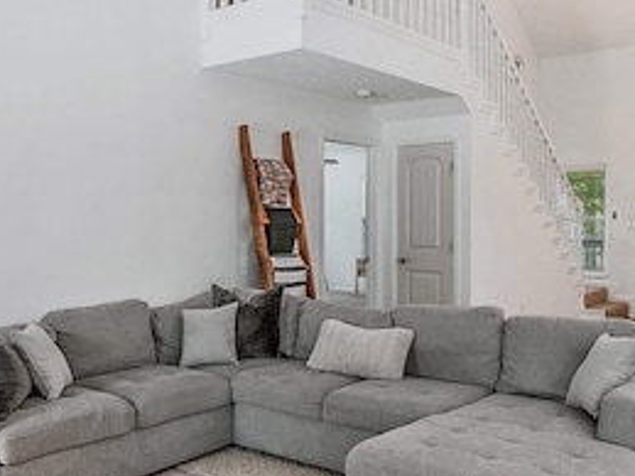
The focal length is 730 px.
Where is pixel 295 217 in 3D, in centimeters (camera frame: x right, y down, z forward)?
(-18, -18, 584)

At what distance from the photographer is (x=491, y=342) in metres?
3.89

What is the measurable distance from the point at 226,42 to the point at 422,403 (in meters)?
2.84

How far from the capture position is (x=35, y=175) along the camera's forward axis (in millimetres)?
4287

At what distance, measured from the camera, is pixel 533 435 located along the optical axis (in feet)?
9.51

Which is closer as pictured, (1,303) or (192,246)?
(1,303)

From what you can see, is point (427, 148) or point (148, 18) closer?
point (148, 18)

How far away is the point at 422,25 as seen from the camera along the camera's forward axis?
5.67 meters

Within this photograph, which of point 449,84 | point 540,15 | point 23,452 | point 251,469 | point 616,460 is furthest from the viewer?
point 540,15

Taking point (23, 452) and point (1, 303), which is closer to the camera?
point (23, 452)

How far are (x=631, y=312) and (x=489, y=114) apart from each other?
13.8ft

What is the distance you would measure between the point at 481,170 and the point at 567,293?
201 centimetres

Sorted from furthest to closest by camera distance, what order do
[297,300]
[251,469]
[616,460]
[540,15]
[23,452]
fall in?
[540,15]
[297,300]
[251,469]
[23,452]
[616,460]

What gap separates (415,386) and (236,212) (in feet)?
7.57

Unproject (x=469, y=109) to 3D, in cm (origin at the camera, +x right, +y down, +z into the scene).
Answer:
(132, -113, 626)

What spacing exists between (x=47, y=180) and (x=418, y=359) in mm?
2425

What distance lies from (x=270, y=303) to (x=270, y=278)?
78 cm

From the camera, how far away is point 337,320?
4.41 meters

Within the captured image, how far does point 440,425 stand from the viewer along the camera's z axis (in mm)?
3046

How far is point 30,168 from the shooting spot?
14.0ft

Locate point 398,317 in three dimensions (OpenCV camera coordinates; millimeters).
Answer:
(477, 462, 4289)

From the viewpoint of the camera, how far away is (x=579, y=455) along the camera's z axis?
2667mm

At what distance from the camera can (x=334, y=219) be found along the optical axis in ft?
27.4
